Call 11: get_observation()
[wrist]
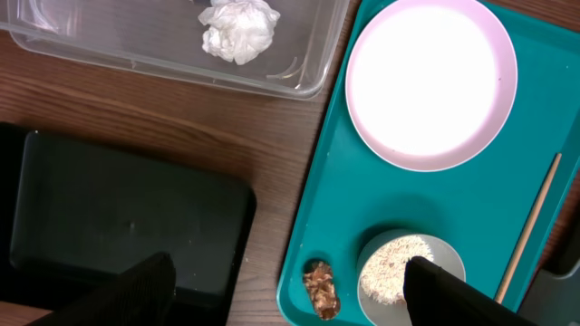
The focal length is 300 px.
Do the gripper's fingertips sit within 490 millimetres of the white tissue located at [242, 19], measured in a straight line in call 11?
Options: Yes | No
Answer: Yes
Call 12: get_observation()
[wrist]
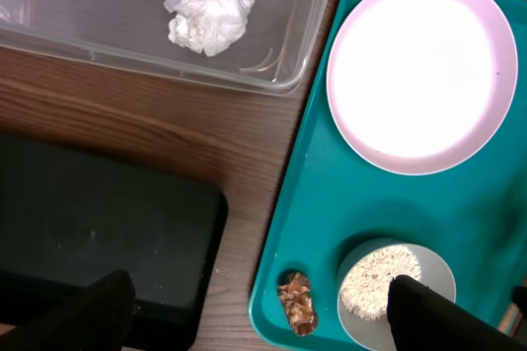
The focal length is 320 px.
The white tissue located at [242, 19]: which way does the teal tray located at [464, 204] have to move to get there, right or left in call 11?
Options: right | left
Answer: left
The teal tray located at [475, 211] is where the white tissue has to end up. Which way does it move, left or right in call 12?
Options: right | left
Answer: right
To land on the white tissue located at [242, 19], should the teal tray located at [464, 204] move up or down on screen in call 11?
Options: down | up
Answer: up
